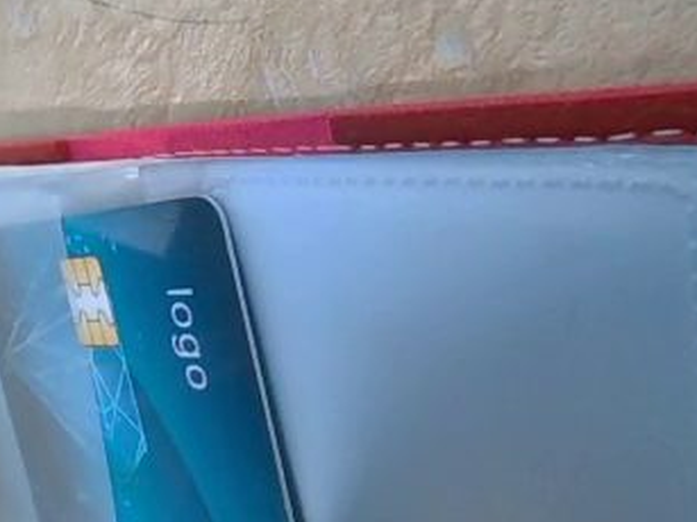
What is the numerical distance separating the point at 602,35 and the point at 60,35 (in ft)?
0.242

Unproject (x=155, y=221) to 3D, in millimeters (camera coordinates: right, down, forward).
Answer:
(-20, -4, 94)

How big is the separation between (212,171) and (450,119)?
2.8 centimetres

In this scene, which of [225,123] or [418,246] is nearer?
[418,246]

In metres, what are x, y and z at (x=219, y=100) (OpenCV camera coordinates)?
(-0.014, -0.017, 0.097)

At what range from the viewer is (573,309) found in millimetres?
68

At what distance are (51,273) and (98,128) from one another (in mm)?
20

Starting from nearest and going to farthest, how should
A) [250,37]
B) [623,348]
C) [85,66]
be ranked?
[623,348] < [250,37] < [85,66]

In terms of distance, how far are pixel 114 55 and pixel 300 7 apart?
0.032m

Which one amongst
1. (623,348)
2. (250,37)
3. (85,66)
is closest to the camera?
(623,348)

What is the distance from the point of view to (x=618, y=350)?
6.7 centimetres

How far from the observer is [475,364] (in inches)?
2.97

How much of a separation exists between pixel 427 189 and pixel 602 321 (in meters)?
0.018

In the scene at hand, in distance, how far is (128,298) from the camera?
3.88 inches

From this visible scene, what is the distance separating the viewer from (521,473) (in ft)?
0.247

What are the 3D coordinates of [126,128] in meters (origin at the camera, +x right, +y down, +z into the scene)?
(-0.027, -0.016, 0.110)

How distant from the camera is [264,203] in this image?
0.088 metres

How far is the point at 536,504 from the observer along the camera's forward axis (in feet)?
0.247

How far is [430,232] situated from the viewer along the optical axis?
0.075 m

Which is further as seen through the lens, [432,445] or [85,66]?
[85,66]

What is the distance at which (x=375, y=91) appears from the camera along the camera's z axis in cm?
8.3
